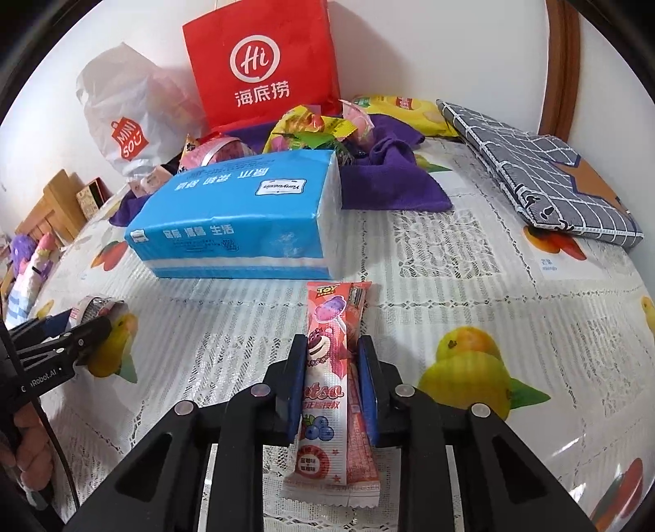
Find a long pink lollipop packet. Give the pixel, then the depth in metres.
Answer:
[333, 323], 0.115 metres

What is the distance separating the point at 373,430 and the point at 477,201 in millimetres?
219

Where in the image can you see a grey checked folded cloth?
[544, 172]

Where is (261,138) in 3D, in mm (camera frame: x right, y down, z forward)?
(-114, -224, 346)

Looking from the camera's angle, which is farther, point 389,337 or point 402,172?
point 402,172

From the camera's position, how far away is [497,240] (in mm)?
167

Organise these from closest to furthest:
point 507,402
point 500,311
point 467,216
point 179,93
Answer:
point 507,402 < point 500,311 < point 467,216 < point 179,93

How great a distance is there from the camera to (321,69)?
267 millimetres

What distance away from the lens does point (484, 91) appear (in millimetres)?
321

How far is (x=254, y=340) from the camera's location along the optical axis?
13.7 centimetres

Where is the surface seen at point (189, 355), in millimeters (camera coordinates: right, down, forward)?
(-88, 47, 132)

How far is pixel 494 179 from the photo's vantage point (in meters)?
0.23

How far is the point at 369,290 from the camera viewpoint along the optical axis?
0.15 metres

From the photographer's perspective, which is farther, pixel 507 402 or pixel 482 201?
pixel 482 201

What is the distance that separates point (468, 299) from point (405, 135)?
0.24 metres

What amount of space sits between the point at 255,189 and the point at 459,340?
14.1 centimetres

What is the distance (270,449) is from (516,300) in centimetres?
16.5

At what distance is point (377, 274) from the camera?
159mm

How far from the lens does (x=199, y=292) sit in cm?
16.4
